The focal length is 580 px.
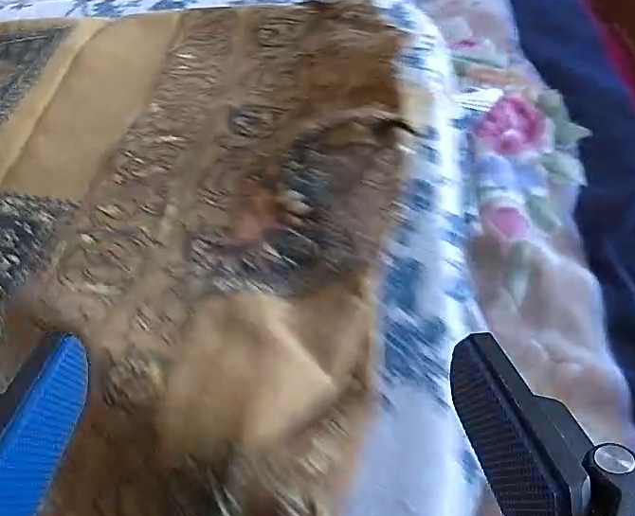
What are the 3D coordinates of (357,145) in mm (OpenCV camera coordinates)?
(16, -43, 223)

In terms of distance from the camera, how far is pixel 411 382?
0.171m

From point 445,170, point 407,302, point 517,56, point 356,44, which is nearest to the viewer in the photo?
point 407,302

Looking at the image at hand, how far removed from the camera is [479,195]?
0.566m

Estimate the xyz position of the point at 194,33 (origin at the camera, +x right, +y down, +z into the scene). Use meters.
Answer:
(-0.064, -0.117, 0.286)

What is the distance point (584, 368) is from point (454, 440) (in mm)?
338

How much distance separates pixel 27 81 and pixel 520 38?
74.0 cm

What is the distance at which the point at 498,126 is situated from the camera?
2.112 feet

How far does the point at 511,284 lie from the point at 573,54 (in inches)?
18.22

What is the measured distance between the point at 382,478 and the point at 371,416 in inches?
0.74

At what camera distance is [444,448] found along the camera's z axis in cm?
15.8

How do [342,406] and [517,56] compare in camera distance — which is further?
[517,56]

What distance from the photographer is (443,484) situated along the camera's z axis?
5.96 inches

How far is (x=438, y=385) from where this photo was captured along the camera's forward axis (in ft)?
0.562

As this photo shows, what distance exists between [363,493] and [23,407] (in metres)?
0.097

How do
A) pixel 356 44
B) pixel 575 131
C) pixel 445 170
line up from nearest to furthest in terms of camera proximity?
pixel 445 170 → pixel 356 44 → pixel 575 131

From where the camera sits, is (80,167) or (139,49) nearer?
(80,167)

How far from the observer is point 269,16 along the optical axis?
0.285 m

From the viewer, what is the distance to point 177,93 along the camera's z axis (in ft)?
0.852

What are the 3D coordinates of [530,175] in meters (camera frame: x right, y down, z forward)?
(0.229, -0.083, 0.593)

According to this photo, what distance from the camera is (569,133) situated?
64.2 cm
